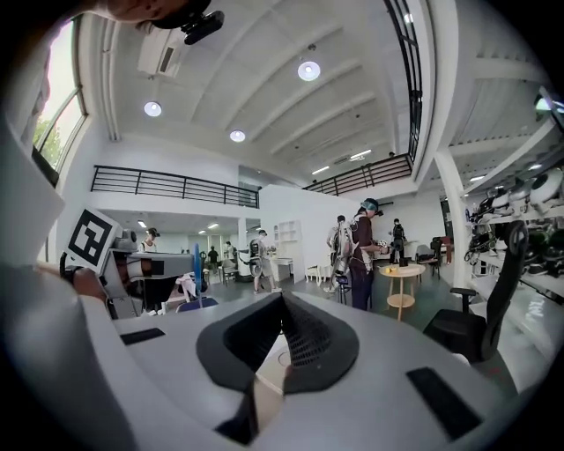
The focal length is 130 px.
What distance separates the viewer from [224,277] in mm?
3790

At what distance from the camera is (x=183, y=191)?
375.6 cm

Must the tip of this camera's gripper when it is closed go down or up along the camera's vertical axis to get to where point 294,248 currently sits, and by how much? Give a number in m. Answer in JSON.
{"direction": "down", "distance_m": 0.610}

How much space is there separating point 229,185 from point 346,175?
4.607m

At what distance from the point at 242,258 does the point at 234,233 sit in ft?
10.898

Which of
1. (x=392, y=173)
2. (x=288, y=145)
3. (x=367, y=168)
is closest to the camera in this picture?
(x=392, y=173)

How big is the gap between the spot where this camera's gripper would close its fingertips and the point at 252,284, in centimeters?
414.6

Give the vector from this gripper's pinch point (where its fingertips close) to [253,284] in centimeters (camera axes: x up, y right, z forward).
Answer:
(-168.9, -88.6, 377.8)

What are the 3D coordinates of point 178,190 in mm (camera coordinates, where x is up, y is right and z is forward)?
(1220, -3422, 3665)

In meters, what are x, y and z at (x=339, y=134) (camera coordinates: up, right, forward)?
(4.482, 2.749, 5.342)

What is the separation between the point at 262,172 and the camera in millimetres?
6436

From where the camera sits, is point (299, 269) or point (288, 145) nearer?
point (299, 269)

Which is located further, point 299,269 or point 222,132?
point 222,132

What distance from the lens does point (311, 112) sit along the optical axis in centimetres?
431.5

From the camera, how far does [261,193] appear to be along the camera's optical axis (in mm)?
5594

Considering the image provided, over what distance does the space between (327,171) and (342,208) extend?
5.673 metres

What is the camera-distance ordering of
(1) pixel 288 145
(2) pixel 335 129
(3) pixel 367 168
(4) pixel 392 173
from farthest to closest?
(1) pixel 288 145 → (2) pixel 335 129 → (3) pixel 367 168 → (4) pixel 392 173

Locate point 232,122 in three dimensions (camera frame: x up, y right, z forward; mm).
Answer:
(4336, -2070, 4487)

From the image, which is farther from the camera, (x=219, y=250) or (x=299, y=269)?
(x=219, y=250)

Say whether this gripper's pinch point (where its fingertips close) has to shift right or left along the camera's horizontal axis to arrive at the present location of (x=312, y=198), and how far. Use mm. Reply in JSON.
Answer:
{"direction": "right", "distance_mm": 918}

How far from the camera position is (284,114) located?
4.397 metres

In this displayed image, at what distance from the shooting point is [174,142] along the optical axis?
139.98 inches

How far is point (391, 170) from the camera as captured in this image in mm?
3545

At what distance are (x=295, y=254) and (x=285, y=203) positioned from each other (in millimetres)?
1750

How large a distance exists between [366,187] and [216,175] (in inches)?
219.91

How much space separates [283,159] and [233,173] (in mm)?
3429

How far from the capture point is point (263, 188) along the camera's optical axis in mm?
5463
